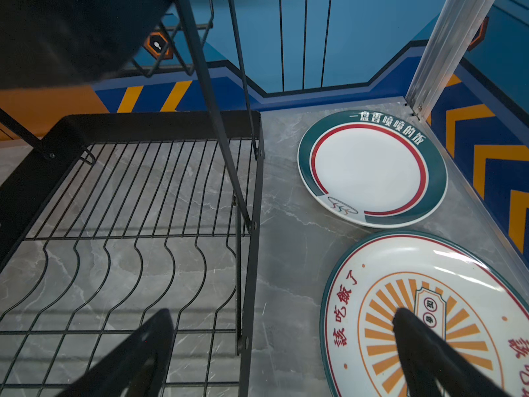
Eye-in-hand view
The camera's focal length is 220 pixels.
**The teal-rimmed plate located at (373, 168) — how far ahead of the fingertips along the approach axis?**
251 millimetres

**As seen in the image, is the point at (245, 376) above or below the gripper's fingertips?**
below

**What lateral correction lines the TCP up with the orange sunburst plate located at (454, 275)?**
183 millimetres right

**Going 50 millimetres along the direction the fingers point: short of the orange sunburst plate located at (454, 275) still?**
yes

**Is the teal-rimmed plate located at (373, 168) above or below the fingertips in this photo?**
above

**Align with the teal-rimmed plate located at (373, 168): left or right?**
right

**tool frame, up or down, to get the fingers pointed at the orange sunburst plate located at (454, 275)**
down

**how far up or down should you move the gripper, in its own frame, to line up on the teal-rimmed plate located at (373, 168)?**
28 millimetres down

